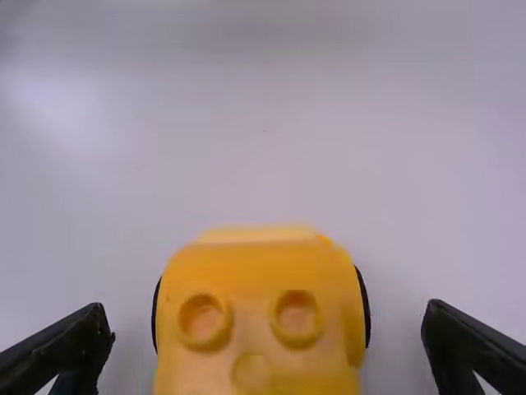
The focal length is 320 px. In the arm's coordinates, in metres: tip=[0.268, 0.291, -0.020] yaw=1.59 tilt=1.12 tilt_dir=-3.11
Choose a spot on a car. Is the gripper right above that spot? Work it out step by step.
Car: at (259, 330)
Spot straight below the gripper: (266, 319)
Offset right in the picture ≈ -0.001 m
Offset up in the picture ≈ -0.009 m
Picture right, in the arm's axes = (cos(yaw), sin(yaw)) = (cos(1.59), sin(1.59)) = (-0.019, 1.000)
Picture up, in the arm's axes = (-sin(yaw), cos(yaw)) = (-1.000, -0.019)
Move = offset right * picture right + offset up * picture up = -0.001 * (-0.019, 1.000) + (-0.009) * (-1.000, -0.019) = (0.009, -0.001) m
Goal = tip + move = (0.268, 0.291) + (0.009, -0.001) = (0.277, 0.290) m
Length of the move = sqrt(0.009^2 + (-0.001)^2) = 0.009 m
Lined up (within 0.02 m)? 0.009 < 0.02, so yes
